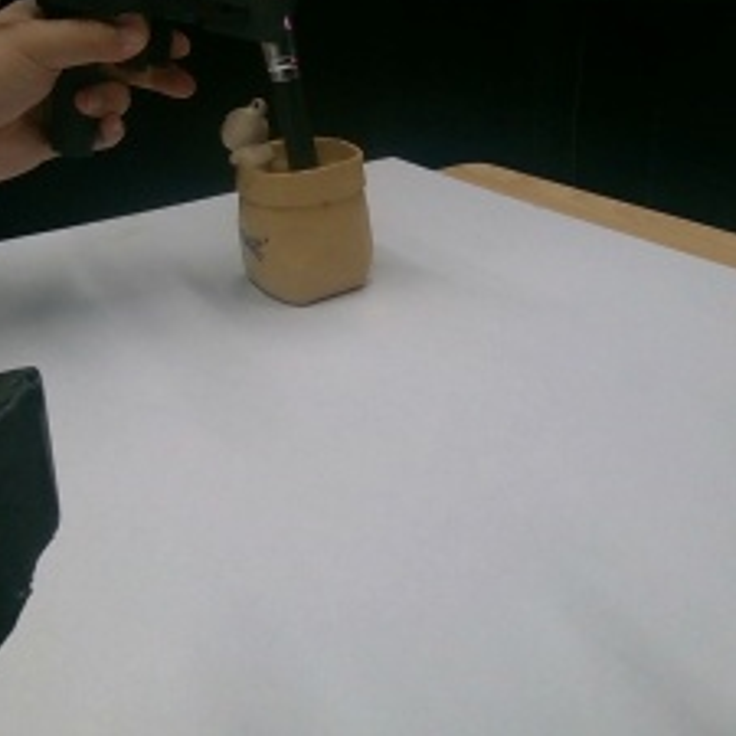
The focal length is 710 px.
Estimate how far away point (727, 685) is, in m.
0.183
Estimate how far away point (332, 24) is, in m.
1.089
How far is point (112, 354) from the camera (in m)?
0.368
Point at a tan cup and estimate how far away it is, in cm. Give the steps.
Pixel: (305, 217)
Endpoints: (301, 173), (311, 303)
Apparent span = √((311 - 301)² + (303 - 173)²) = 130 px
Real span ≈ 7.3 cm
Depth = focal length × real span / apparent span = 710 × 7.3 / 130 = 39.9 cm
